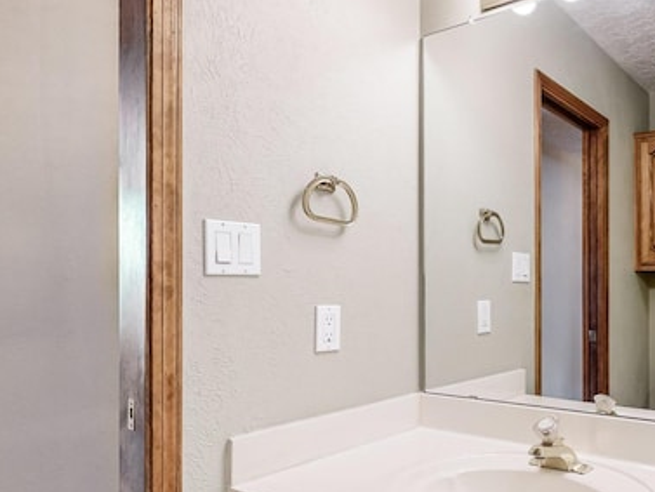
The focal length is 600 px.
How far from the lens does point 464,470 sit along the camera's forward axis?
119 centimetres

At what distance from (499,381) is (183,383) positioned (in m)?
0.79

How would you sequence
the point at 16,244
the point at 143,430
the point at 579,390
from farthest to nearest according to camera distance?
the point at 16,244 → the point at 579,390 → the point at 143,430

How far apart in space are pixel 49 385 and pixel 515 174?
159 cm

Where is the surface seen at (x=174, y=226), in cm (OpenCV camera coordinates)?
(-26, -3, 108)

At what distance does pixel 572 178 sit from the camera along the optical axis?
142cm

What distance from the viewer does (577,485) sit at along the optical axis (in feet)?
3.52

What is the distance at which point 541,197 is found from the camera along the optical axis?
1476 millimetres

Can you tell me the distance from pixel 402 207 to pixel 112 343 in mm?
1210

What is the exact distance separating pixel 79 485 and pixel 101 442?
149 millimetres

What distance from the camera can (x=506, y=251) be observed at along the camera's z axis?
5.01 feet

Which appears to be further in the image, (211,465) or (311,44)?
(311,44)

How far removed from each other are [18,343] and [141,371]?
44.7 inches

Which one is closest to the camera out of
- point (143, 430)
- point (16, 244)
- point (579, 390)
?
point (143, 430)

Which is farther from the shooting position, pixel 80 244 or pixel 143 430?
pixel 80 244

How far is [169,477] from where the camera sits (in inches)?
41.1

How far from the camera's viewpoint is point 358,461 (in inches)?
49.1

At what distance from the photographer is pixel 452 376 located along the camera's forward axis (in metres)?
1.53

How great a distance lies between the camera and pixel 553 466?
1134 millimetres

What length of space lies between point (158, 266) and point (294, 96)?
474 millimetres

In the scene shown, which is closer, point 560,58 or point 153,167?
point 153,167

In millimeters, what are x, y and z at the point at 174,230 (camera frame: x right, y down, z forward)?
(-257, -24, 1078)

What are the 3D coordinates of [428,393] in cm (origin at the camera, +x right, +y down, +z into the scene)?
(27, 39, 153)
